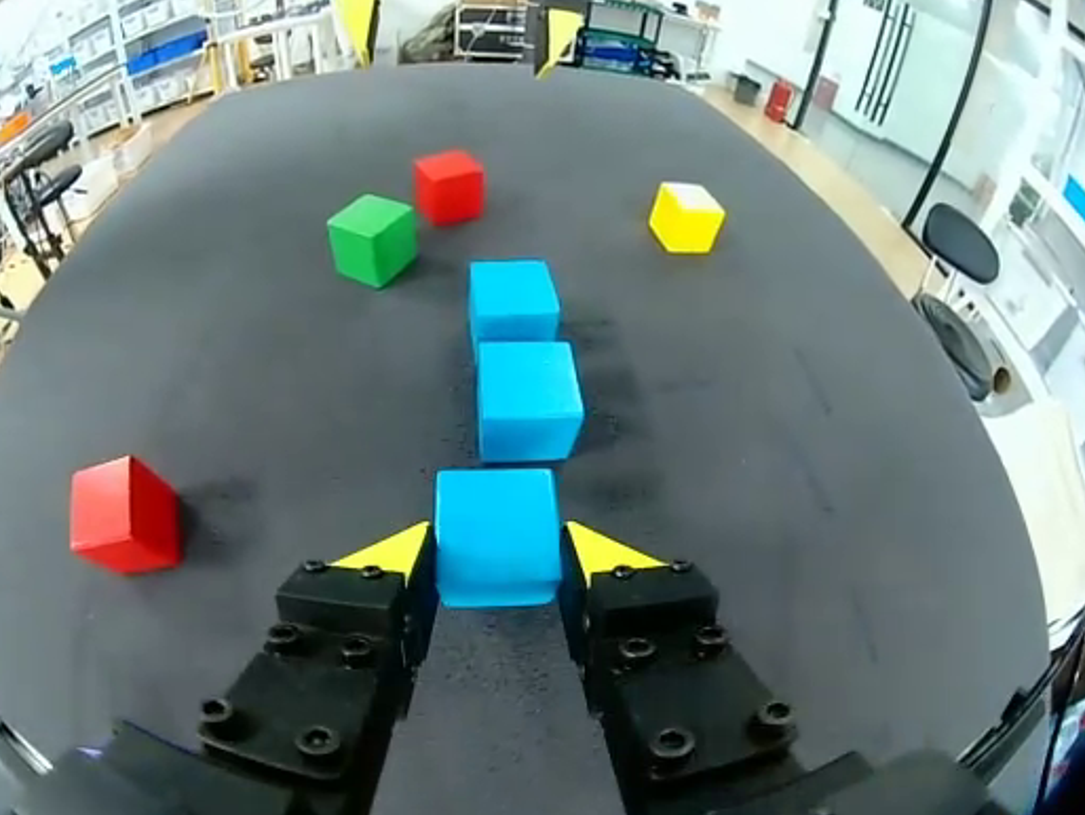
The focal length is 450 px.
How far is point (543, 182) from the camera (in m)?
0.278
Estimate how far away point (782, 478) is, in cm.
15.3
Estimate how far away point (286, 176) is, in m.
0.271
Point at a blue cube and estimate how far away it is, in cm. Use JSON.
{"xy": [497, 520], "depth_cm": 9.7}
